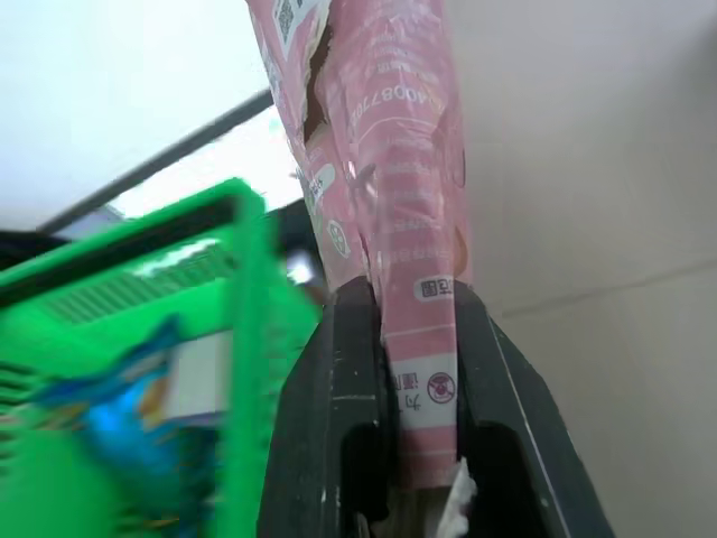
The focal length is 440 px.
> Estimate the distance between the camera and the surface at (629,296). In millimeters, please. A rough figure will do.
About 272 mm
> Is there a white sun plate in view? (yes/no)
No
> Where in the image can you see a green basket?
(123,304)
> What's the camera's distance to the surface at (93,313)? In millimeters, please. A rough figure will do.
About 372 mm
